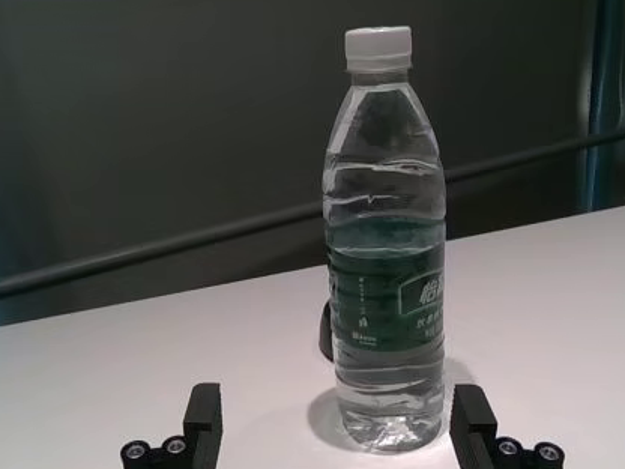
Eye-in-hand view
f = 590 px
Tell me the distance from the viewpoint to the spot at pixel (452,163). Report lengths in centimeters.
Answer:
107.0 cm
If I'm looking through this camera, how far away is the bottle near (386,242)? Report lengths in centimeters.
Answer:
28.5 cm
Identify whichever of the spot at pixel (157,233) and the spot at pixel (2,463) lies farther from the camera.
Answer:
the spot at pixel (157,233)
